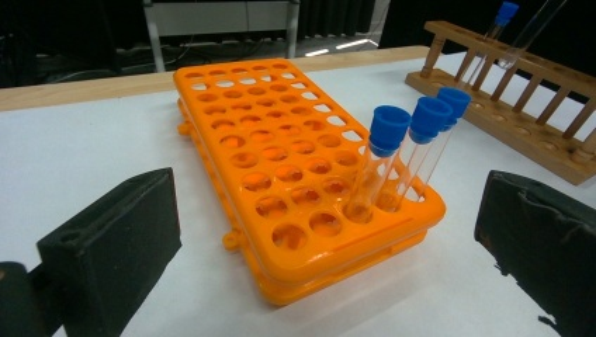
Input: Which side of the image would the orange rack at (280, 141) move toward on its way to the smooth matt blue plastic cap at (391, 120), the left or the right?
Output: right
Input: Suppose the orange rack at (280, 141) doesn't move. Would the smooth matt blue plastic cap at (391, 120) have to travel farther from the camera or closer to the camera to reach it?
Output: farther
